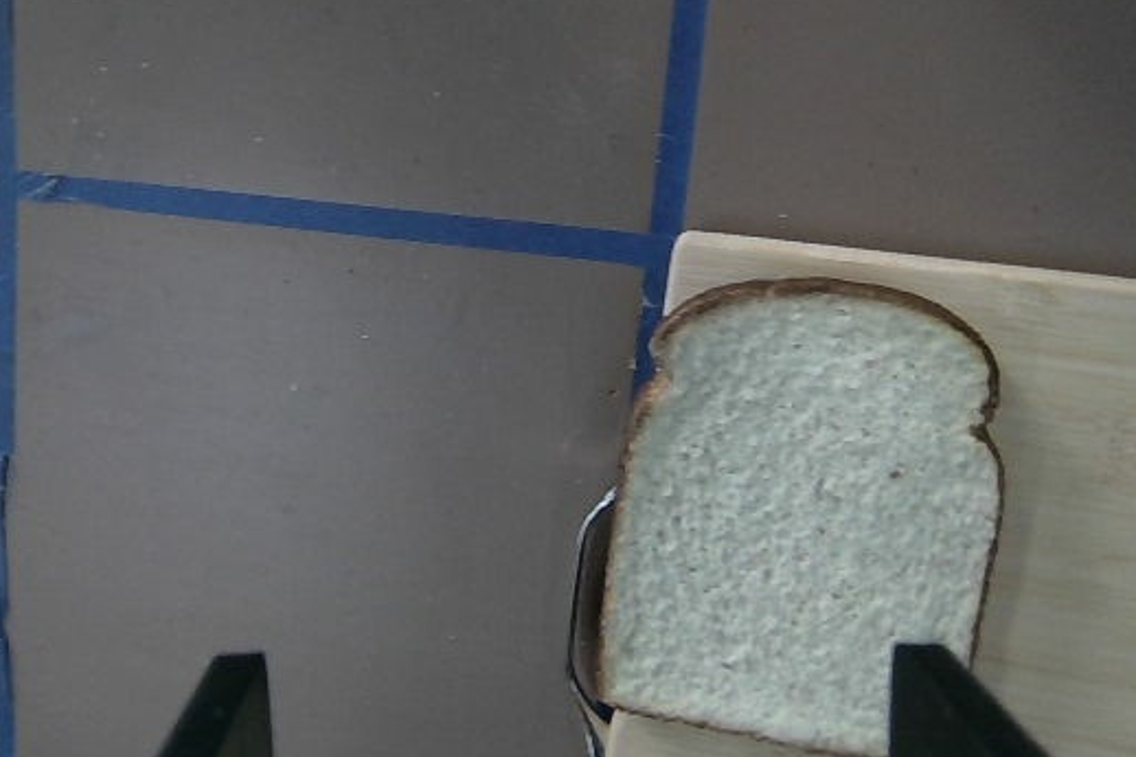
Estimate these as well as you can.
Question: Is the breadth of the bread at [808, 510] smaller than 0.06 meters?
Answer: No

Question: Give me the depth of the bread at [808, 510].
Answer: 0.285 meters

